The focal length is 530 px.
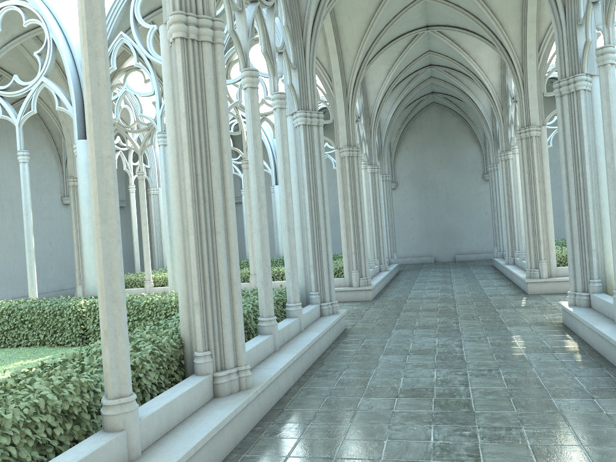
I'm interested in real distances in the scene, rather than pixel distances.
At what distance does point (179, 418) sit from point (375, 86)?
15383 mm

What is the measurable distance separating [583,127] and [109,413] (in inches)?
315

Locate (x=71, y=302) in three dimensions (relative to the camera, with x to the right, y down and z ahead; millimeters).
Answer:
(-4450, 1351, 10029)

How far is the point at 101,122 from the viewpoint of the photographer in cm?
377

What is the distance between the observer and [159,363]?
5.14m

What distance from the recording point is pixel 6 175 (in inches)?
749

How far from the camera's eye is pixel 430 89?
23.4 m

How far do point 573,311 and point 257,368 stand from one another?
5188 mm

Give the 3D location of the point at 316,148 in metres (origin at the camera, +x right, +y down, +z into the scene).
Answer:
(0.16, -1.51, 9.73)

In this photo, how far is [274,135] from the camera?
14.9 meters

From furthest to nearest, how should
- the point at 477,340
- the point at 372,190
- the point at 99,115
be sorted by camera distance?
1. the point at 372,190
2. the point at 477,340
3. the point at 99,115

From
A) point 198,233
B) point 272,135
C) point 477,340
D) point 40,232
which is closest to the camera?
point 198,233

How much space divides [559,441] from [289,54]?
7.56m

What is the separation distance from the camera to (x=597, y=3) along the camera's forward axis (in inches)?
300

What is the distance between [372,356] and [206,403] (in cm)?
344

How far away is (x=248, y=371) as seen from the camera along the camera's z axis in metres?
5.33

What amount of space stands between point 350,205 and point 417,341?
605 cm

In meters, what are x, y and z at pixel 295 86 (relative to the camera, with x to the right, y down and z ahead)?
(-0.23, -2.60, 9.62)

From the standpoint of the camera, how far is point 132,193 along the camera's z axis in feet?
63.1

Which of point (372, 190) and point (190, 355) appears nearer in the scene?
point (190, 355)

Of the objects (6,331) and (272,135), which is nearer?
(6,331)

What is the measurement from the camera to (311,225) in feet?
31.5

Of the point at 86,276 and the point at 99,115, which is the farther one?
the point at 86,276
